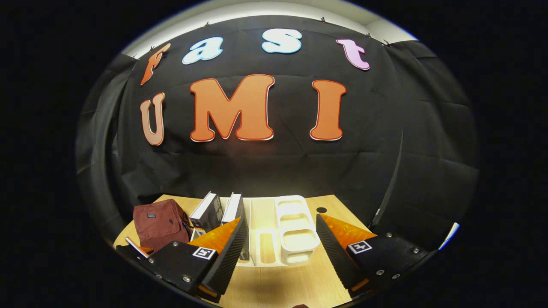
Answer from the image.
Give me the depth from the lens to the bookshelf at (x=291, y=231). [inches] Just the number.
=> 12.4
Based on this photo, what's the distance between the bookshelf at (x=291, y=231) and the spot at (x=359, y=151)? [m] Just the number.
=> 0.570
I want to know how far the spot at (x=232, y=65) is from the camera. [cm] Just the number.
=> 43.6
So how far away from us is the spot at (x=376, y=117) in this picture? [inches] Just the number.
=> 22.2
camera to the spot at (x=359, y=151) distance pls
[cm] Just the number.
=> 62.6
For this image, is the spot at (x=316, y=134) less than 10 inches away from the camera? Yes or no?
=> no
